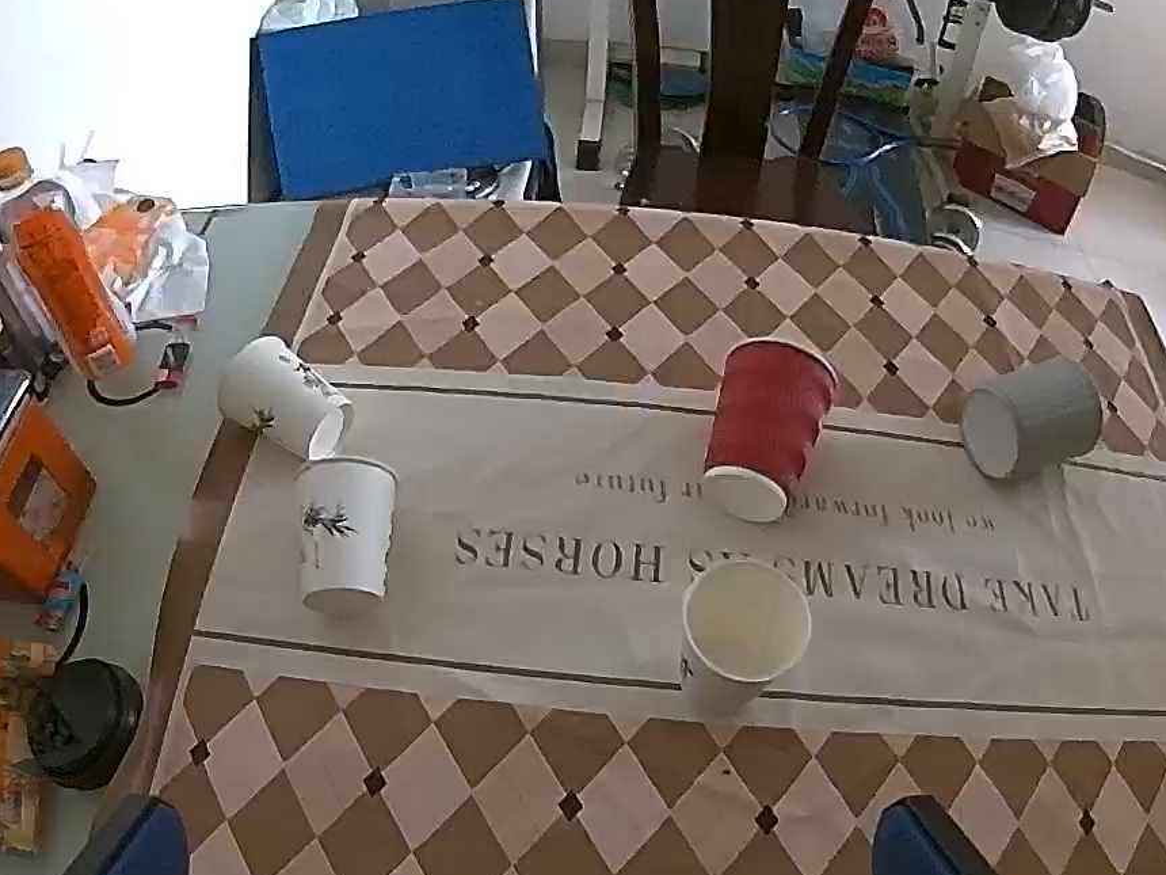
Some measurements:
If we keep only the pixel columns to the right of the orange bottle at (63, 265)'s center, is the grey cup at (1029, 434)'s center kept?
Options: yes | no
yes
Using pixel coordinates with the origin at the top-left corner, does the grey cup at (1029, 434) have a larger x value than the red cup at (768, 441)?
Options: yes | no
yes
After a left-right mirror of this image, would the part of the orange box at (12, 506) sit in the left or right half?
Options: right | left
right
